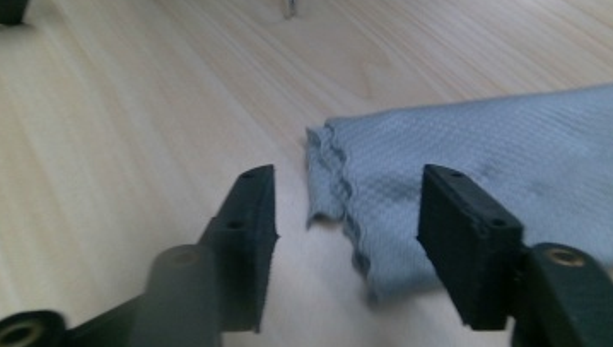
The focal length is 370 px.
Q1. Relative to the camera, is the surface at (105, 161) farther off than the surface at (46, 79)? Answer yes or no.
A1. No

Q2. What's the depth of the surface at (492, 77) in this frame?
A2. 0.170 m

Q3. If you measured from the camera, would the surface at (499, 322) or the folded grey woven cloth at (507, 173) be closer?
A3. The surface at (499, 322)

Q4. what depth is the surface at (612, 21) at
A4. 0.187 m

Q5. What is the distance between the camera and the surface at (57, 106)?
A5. 0.166 m

